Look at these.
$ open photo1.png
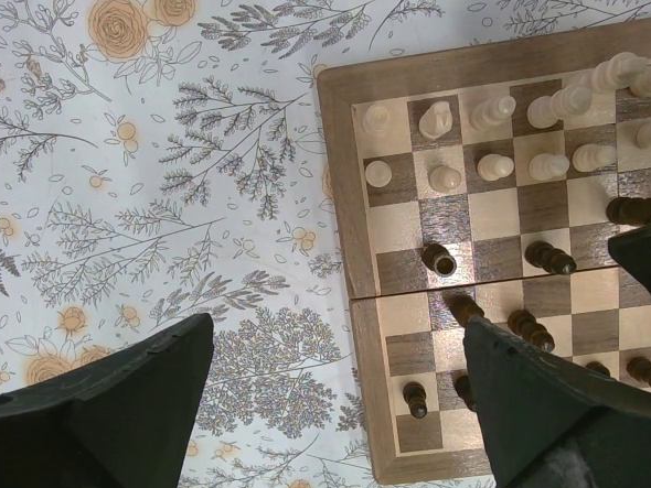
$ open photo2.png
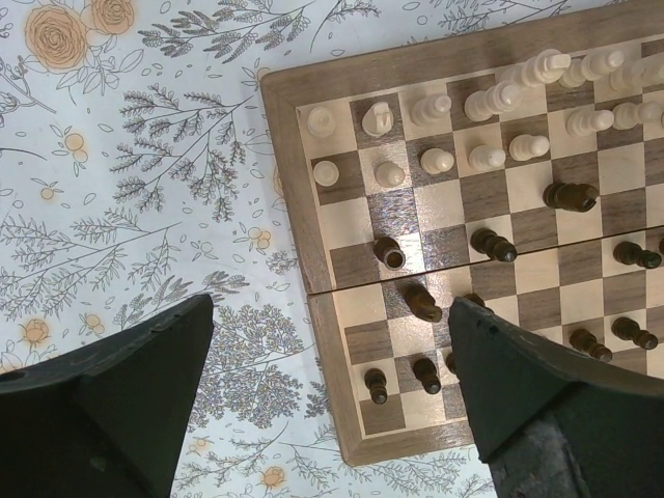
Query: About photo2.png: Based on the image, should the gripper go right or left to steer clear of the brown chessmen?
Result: left
